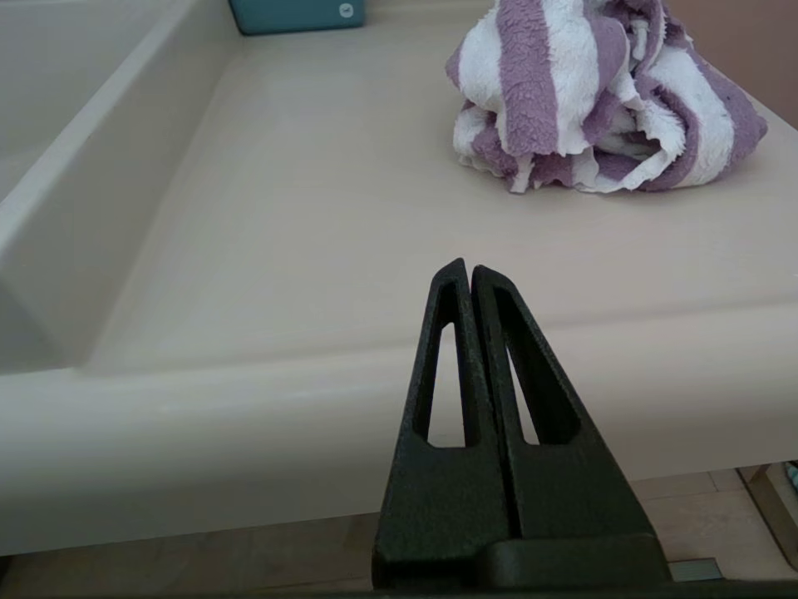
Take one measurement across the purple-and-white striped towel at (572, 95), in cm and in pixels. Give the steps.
Actual span ≈ 13.7 cm
Endpoints: (466, 96), (745, 94)
Span in pixels = sqrt((745 - 466)^2 + (96 - 94)^2) = 279 px
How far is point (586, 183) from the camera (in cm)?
26.0
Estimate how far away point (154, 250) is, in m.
0.248
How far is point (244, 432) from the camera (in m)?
0.182
